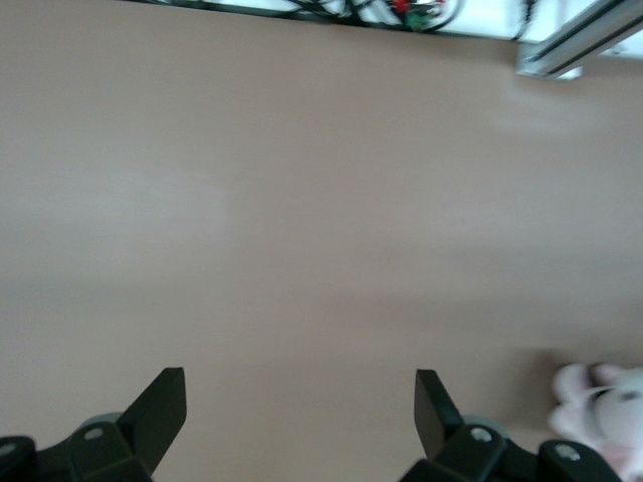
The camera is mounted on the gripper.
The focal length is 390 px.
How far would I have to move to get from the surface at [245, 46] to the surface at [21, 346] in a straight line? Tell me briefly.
48.5 cm or so.
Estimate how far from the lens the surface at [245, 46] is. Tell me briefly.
The surface at [245, 46] sits about 49.9 cm away.
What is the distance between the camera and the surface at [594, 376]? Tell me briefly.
Depth: 52.2 cm.
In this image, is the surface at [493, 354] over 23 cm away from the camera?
yes
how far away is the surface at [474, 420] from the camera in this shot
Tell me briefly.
About 54.3 cm.
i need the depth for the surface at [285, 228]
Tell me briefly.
That's 51.4 cm.
